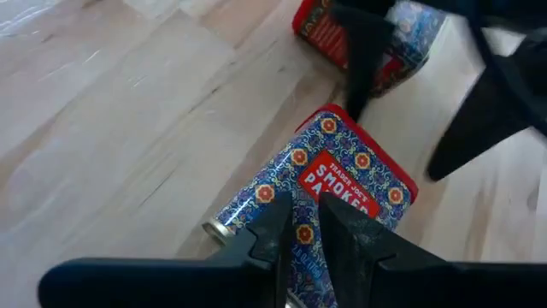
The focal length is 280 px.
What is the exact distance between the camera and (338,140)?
12.4cm

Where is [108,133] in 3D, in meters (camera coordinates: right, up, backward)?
(-0.085, 0.012, -0.140)

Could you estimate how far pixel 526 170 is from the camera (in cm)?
23.4

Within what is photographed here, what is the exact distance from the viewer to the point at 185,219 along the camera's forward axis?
142mm

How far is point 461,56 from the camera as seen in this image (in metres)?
0.243

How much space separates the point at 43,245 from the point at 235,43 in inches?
5.74

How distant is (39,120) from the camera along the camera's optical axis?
0.131 meters

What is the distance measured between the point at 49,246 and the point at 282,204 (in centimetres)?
10.9

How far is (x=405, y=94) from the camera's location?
21.0cm

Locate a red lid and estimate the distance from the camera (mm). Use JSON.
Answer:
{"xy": [373, 147], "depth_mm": 129}

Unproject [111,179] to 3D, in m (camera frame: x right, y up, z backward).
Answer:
(-0.081, -0.011, -0.135)

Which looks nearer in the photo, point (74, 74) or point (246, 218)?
point (246, 218)

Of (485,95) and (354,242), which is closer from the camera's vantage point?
(354,242)

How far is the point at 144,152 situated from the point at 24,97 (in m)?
0.060

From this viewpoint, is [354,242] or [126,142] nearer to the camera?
[354,242]

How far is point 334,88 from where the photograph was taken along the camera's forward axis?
0.191m

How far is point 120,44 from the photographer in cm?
15.2

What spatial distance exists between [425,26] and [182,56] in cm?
14.6
